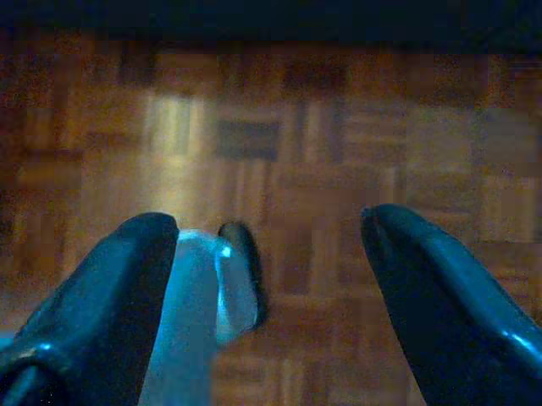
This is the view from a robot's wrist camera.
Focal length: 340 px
> Estimate the distance between the camera and the spot at pixel (144,89). Give it in inches. Number only.
25.8
> hey which is further back, the spot at pixel (152,277) or the spot at pixel (255,148)
spot at pixel (255,148)
> What is the distance between the spot at pixel (456,311) and the spot at pixel (174,128), measured point to point? Give it in inches. Number only.
25.9
> Estimate depth: the spot at pixel (380,134). Give it in inches. Number only.
26.1
> Checking: how far is the spot at pixel (360,108) from my camera right now? Give it in inches. Number only.
25.9
